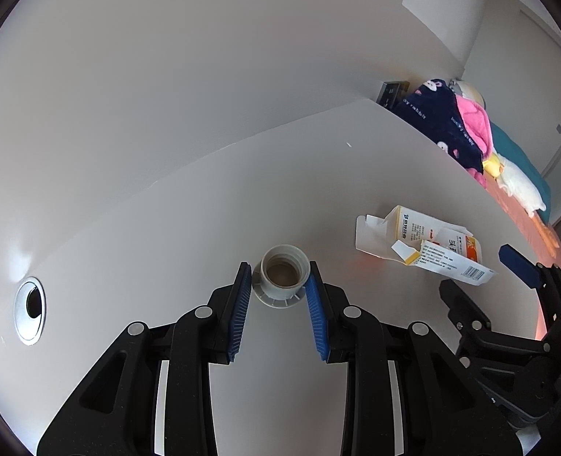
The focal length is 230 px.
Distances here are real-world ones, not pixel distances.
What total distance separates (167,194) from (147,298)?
3.63 inches

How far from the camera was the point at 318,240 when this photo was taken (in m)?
0.176

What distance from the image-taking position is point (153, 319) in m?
0.124

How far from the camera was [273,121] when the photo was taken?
0.806ft

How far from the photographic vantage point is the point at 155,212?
0.552ft

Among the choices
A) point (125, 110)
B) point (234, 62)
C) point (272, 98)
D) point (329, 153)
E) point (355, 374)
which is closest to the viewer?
point (355, 374)

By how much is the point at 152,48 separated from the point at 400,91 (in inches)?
21.46

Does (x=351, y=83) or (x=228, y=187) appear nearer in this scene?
(x=228, y=187)

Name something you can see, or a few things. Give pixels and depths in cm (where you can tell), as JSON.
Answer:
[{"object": "white table", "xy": [205, 206], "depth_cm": 17.9}, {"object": "metal cable grommet", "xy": [31, 309]}, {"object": "white plastic cap", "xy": [283, 275], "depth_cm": 12.2}]

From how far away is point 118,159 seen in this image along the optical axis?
0.140 metres

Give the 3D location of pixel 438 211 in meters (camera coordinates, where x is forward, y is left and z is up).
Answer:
(0.218, -0.185, 0.017)

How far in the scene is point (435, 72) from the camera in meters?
0.577

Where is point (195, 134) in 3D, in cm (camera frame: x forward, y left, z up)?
(18.4, 7.8, 8.5)

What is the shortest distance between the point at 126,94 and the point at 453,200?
0.368m

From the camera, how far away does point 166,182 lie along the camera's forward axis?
0.186 m

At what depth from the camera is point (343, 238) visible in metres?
0.181

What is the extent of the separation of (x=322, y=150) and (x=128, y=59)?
0.212 m

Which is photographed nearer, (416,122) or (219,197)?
(219,197)
